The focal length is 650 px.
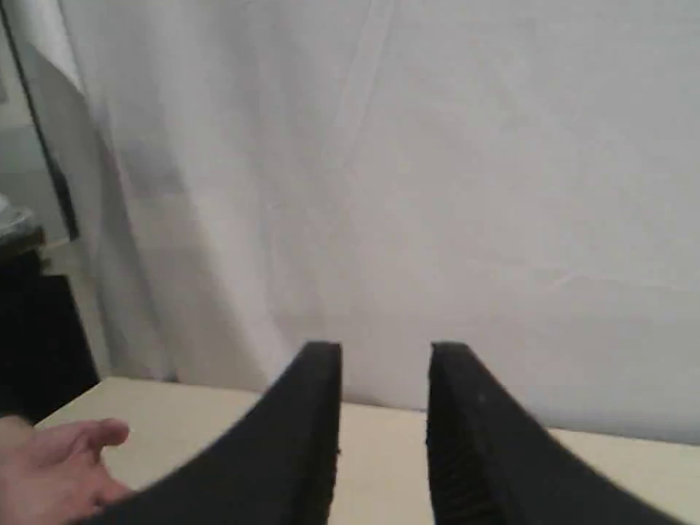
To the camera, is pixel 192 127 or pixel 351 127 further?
pixel 192 127

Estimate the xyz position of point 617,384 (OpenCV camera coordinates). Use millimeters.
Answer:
(294, 134, 715)

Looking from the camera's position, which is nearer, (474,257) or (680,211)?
(680,211)

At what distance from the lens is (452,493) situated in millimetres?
95

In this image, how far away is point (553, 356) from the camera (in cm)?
73.6

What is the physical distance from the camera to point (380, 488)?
27.67 inches

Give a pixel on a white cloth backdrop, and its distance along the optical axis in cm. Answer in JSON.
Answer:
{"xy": [491, 183], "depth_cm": 69.0}

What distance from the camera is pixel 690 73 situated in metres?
0.574

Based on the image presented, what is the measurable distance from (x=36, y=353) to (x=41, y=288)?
0.426 ft

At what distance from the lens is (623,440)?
71.6 cm

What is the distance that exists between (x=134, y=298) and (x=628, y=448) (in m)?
0.705

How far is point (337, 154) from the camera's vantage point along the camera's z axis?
75.1 cm

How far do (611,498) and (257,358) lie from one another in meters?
0.883

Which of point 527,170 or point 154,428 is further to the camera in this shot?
point 154,428

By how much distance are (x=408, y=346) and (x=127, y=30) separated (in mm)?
522

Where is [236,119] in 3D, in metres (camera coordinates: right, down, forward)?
(-0.137, -0.172, 0.791)

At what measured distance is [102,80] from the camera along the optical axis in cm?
86.1

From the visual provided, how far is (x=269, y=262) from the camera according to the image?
0.855 m
